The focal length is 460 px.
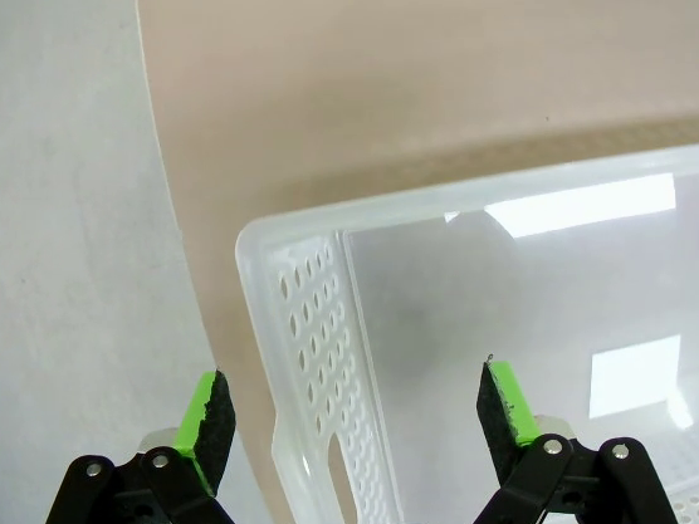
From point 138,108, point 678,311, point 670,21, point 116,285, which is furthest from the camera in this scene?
point 116,285

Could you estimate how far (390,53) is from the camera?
17.6 centimetres

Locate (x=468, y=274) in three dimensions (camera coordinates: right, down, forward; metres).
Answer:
(0.051, 0.005, 0.191)

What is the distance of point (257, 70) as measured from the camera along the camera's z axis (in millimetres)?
186

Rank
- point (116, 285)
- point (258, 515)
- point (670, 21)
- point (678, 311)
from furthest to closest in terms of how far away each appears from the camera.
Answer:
1. point (116, 285)
2. point (258, 515)
3. point (678, 311)
4. point (670, 21)

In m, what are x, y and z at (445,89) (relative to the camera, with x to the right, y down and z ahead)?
(0.040, -0.071, 0.176)

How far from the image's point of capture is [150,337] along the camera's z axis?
125.2 centimetres

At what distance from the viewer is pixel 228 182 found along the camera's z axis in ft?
0.65

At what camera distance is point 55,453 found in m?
1.48

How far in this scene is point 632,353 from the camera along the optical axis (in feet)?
0.61

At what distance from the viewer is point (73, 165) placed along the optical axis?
116.5 centimetres

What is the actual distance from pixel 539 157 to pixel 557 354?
89 millimetres

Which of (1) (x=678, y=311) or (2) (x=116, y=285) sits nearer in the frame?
(1) (x=678, y=311)

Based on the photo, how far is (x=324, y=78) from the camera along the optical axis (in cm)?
18.3

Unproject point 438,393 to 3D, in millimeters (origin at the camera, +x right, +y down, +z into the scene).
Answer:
(42, 62, 205)

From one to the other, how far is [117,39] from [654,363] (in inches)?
53.95

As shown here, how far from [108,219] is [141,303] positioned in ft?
0.86

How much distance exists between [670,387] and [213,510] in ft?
0.71

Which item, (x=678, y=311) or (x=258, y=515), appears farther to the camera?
(x=258, y=515)

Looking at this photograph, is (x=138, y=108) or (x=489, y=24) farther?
(x=138, y=108)

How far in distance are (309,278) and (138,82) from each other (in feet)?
3.88

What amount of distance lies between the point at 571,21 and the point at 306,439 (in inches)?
7.68

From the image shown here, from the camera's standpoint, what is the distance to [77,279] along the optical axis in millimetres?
1250
